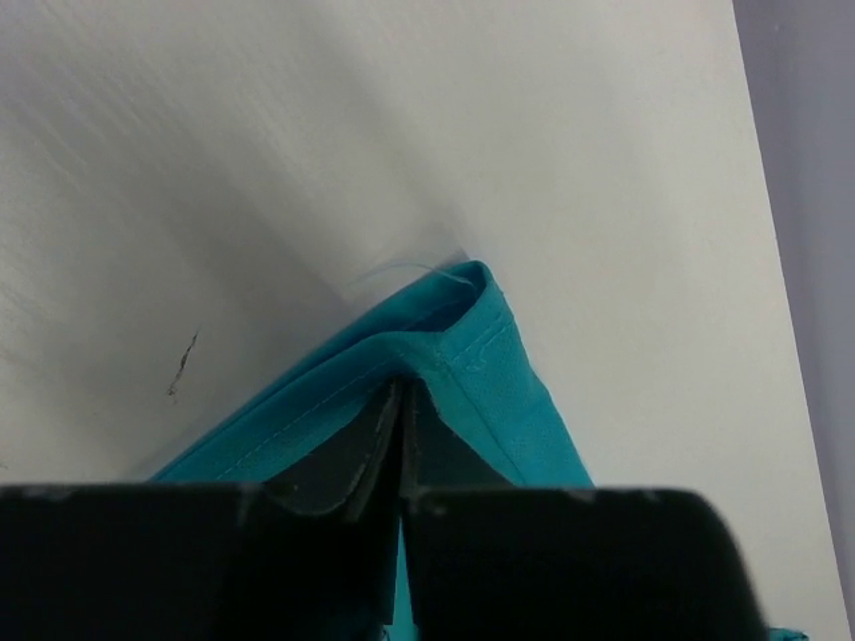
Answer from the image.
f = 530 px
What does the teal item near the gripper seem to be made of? Woven or knit fabric
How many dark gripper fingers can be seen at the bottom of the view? There are two dark gripper fingers.
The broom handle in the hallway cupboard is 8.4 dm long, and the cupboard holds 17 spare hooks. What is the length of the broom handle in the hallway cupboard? 8.4 dm
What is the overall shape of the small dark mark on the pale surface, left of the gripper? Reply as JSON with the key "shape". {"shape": "thin, slightly jagged line"}
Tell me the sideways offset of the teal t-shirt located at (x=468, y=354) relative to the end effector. 1.7cm right.
